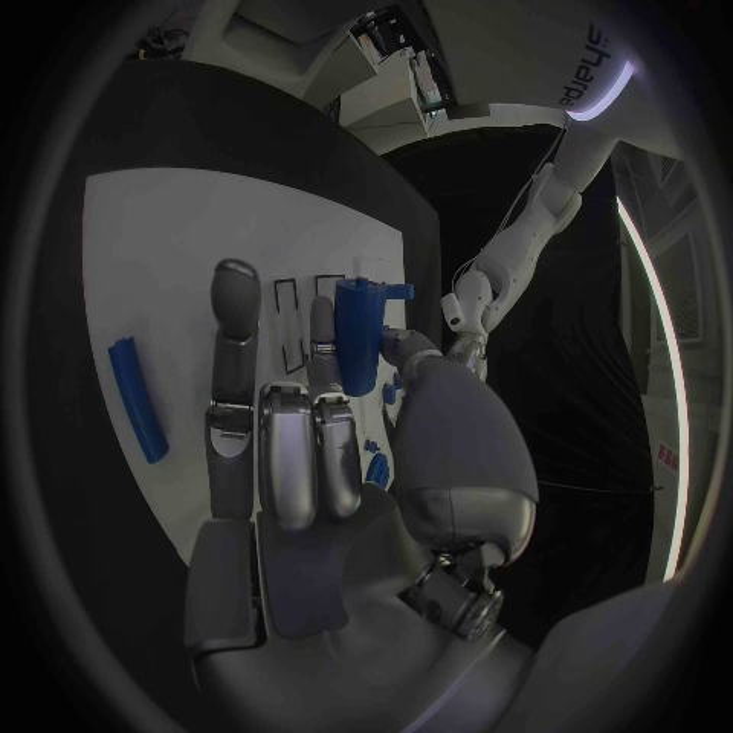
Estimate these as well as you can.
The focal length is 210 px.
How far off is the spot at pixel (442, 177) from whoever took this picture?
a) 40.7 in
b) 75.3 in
a
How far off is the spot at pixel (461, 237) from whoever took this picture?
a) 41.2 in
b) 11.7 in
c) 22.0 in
a
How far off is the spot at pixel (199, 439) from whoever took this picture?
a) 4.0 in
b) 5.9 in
a
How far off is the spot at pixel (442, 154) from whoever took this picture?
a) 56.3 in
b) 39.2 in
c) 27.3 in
b
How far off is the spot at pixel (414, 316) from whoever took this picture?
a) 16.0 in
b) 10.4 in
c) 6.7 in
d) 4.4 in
a
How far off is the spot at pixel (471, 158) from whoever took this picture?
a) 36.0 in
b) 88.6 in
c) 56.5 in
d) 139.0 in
a
